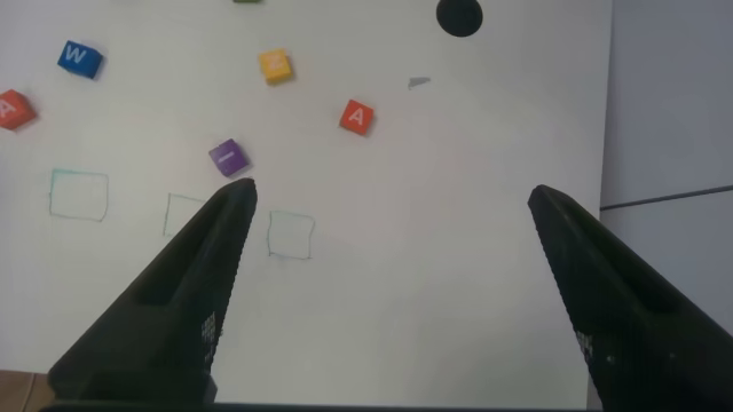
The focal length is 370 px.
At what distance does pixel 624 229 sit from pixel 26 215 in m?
0.667

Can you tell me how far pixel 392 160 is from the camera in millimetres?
432

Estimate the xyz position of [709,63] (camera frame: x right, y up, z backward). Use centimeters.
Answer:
(33.0, 14.0, -35.1)

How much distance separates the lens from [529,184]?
17.54 inches

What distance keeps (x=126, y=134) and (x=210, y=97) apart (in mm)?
98

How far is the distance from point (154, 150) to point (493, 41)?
420mm

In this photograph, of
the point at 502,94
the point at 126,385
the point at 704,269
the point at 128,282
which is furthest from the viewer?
the point at 502,94

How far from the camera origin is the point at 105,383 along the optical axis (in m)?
0.067

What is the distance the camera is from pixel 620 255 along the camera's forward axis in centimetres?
10.0

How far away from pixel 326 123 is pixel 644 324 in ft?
1.254

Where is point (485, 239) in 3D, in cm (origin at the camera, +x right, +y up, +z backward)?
(14.2, -3.5, -43.3)

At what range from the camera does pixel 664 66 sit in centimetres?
39.7

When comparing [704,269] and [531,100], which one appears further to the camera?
[531,100]

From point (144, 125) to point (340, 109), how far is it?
0.218m

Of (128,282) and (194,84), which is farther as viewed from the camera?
(194,84)

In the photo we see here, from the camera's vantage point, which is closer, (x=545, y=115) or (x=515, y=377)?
(x=515, y=377)

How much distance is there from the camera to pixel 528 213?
1.449ft

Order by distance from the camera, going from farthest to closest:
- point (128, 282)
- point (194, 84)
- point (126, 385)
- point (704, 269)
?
point (194, 84) → point (128, 282) → point (704, 269) → point (126, 385)

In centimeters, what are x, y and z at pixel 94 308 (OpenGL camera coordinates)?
(-28.2, -10.3, -38.5)

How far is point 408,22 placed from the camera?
1.474ft

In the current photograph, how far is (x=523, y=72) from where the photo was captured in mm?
459

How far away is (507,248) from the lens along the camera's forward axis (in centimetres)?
43.5

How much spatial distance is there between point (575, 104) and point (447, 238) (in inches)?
9.37
